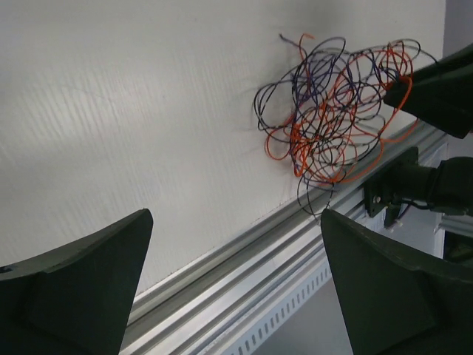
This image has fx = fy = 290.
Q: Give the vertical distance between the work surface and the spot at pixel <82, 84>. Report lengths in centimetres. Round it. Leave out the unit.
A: 0
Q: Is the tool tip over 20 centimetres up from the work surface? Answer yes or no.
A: No
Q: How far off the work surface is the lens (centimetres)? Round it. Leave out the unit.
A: 23
